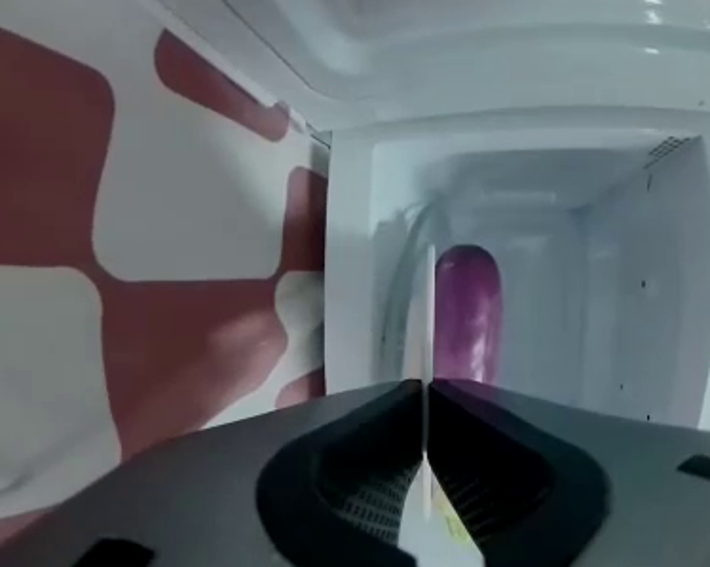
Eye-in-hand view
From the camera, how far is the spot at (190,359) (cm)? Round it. 13
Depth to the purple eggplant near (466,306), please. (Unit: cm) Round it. 14
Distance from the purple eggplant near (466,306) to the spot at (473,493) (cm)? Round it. 9
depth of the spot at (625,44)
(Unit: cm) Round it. 5
